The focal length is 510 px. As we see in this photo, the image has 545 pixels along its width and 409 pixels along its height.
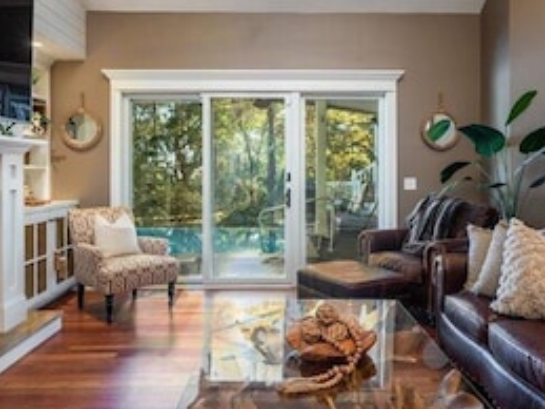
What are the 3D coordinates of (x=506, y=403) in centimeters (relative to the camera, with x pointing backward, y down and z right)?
(-241, 90, 108)

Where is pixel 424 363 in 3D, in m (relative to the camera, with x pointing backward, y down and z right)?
(-2.29, 0.68, 0.67)

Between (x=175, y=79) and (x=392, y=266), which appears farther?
(x=175, y=79)

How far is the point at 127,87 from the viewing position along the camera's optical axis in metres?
5.16

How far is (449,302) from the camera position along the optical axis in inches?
124

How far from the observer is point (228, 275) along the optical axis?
5.40 m

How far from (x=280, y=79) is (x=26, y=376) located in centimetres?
337

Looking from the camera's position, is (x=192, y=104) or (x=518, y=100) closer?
(x=518, y=100)

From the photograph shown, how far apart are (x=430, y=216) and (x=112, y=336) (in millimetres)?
2725

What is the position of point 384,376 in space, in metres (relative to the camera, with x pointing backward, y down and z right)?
(-2.17, 0.70, 0.46)

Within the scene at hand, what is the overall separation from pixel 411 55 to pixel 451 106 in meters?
0.67

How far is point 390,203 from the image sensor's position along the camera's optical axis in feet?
17.3

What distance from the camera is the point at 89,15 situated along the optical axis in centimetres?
511

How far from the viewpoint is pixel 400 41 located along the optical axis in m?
5.15

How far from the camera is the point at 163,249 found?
479 cm

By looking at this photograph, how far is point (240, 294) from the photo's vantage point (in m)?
5.07

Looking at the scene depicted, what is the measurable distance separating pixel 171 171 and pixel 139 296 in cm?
127

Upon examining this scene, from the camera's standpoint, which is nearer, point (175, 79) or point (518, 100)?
point (518, 100)

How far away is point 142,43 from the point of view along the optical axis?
5143 millimetres

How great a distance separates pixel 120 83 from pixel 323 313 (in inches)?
147

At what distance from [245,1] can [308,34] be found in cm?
72
